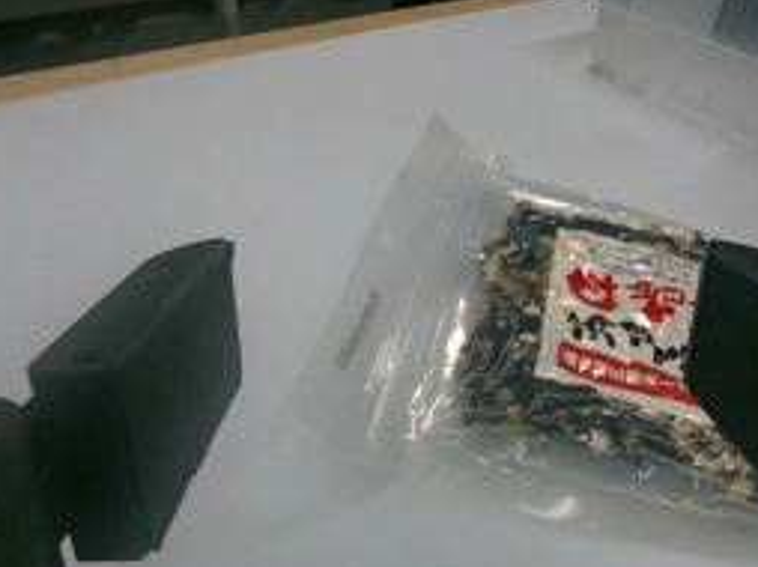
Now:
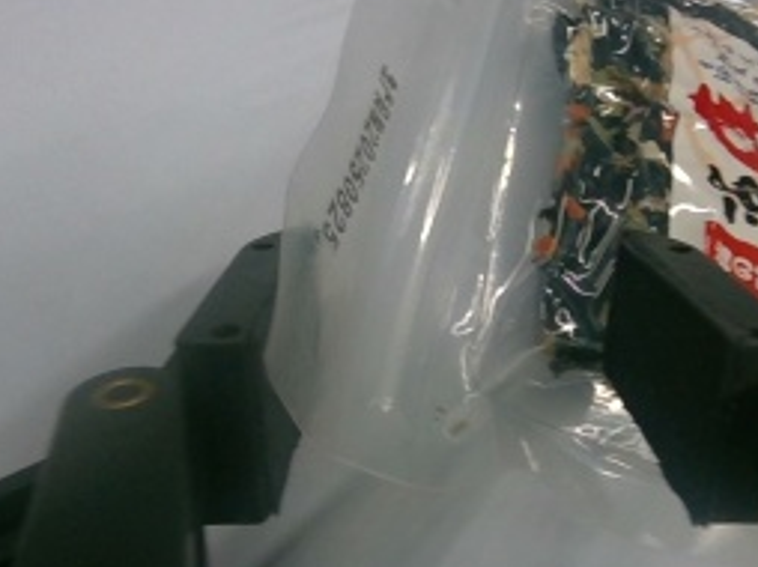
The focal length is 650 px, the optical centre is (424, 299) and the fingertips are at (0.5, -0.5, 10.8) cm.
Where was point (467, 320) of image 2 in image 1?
[420, 407]
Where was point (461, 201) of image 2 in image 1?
[417, 349]
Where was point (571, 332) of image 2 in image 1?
[477, 407]
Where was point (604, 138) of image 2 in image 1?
[503, 307]
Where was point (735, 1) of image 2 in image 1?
[610, 214]
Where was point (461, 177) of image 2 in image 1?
[417, 337]
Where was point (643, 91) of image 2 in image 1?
[531, 278]
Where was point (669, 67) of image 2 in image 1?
[552, 262]
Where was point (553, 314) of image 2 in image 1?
[466, 398]
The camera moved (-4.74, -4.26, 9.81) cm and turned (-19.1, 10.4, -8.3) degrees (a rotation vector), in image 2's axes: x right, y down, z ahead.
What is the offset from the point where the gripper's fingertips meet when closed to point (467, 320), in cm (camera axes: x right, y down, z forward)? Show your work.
Match in image 1: (420, 407)
Lens distortion: small
Corrected for the turn = (420, 407) rotated by (19.1, -10.4, 8.3) degrees = (300, 178)
Shift in x = 300 - 467 = -167 px
Pixels from centre = 300 - 424 = -124 px
Depth = (focal length * move right - pixels from centre * move ahead) / shift = (650 * (-4.74) - (-124) * 9.81) / (-167) = (-3081 - (-1216.44)) / (-167) = -1864.56 / (-167) = 11.2 cm
Right of the camera = (x - centre x) * depth / focal length = (467 - 424) * 11.2 / 650 = 0.7 cm
Down from the camera = (y - centre y) * depth / focal length = (320 - 299) * 11.2 / 650 = 0.4 cm
Offset = (right, down, depth) - fingertips = (0.7, 0.4, 11.2) - (0.5, -0.5, 10.8) = (0.2, 0.9, 0.4) cm
If I closed now, would that point be between the fingertips? yes
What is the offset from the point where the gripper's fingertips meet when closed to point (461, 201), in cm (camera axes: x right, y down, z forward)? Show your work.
Match in image 1: (417, 349)
Lens distortion: small
Corrected for the turn = (417, 349) rotated by (19.1, -10.4, 8.3) degrees = (303, 117)
Shift in x = 303 - 461 = -158 px
Pixels from centre = 303 - 424 = -121 px
Depth = (focal length * move right - pixels from centre * move ahead) / shift = (650 * (-4.74) - (-121) * 9.81) / (-158) = (-3081 - (-1187.01)) / (-158) = -1893.99 / (-158) = 12.0 cm
Right of the camera = (x - centre x) * depth / focal length = (461 - 424) * 12.0 / 650 = 0.7 cm
Down from the camera = (y - centre y) * depth / focal length = (201 - 299) * 12.0 / 650 = -1.8 cm
Offset = (right, down, depth) - fingertips = (0.7, -1.8, 12.0) - (0.5, -0.5, 10.8) = (0.2, -1.3, 1.2) cm
If I closed now, would that point be between the fingertips? no
